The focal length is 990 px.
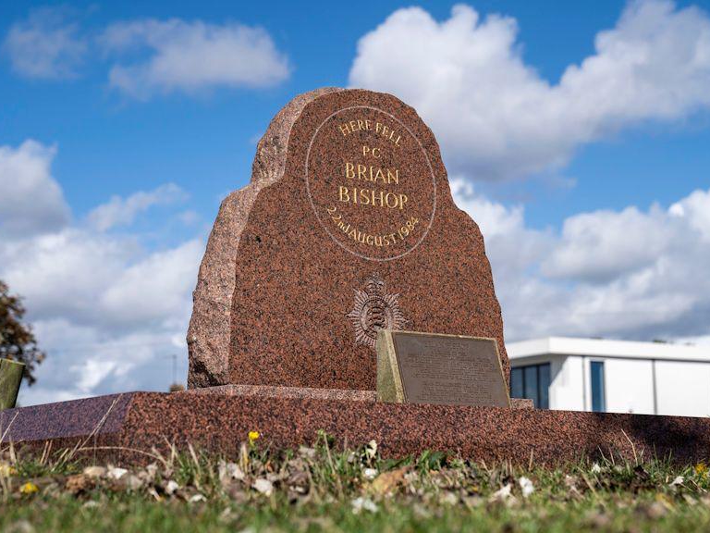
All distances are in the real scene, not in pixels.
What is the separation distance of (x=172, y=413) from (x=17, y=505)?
4.90 ft

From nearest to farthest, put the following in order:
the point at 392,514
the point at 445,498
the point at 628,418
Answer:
the point at 392,514 < the point at 445,498 < the point at 628,418

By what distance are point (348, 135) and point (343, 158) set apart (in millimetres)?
280

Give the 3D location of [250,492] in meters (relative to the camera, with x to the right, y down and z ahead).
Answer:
(-0.60, 1.30, 5.70)

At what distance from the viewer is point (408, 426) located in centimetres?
750

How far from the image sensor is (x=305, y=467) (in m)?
6.20

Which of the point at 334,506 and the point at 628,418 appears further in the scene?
the point at 628,418

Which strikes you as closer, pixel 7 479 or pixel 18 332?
pixel 7 479

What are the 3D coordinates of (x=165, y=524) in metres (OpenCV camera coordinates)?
(-0.84, 1.15, 4.43)

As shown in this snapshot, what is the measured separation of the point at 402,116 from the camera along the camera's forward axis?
35.0 ft

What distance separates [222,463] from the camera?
6208 mm

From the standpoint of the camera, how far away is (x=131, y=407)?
6552mm

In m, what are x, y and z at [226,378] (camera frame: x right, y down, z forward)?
(-1.13, 0.98, 8.69)

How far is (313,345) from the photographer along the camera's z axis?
9282 mm

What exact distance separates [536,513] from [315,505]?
1168 mm

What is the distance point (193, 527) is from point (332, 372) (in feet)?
16.4

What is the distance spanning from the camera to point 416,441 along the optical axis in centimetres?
744

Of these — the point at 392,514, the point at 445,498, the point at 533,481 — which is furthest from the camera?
the point at 533,481

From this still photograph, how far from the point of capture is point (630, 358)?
3818 centimetres

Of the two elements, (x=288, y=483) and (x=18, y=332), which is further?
(x=18, y=332)

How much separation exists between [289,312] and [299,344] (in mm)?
316

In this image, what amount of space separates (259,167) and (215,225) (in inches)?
35.4

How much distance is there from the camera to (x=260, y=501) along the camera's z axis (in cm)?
544
